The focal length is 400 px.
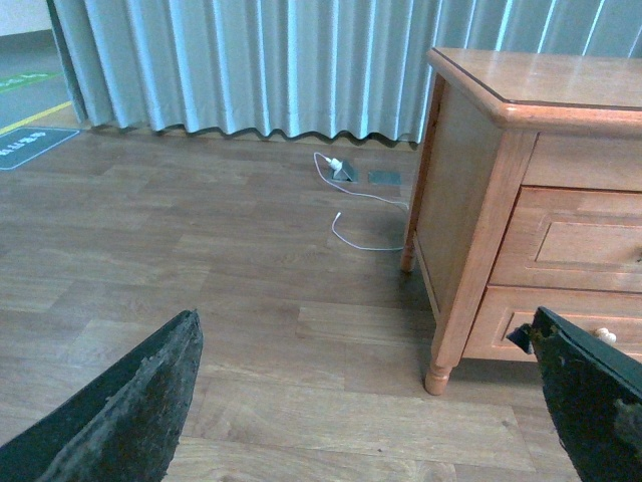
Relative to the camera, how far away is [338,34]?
62.58 inches

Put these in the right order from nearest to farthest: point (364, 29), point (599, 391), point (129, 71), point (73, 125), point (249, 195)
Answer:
1. point (599, 391)
2. point (249, 195)
3. point (364, 29)
4. point (129, 71)
5. point (73, 125)

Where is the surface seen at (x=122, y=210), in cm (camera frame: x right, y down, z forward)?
(-61.9, -11.4, 124.5)

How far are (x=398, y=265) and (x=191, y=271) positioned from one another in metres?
0.53

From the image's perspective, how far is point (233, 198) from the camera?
4.381ft

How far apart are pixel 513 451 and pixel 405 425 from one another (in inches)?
6.57

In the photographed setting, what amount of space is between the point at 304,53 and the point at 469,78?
1.30 metres

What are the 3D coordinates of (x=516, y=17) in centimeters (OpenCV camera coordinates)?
(74.8, -87.7, 151.7)

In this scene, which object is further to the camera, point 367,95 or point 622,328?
point 367,95

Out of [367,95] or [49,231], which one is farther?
[367,95]

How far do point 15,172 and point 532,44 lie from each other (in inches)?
79.69

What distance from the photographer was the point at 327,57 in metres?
1.63

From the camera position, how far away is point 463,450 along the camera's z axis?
24.46 inches

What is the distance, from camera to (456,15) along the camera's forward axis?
4.997ft

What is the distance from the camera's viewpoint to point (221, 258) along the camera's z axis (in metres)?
1.05

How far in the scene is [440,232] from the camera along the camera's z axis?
69.0cm

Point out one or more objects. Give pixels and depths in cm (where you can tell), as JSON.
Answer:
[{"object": "small white plug", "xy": [337, 167], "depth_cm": 151.7}, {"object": "thin white cord", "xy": [333, 227]}]

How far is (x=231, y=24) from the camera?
1.58m
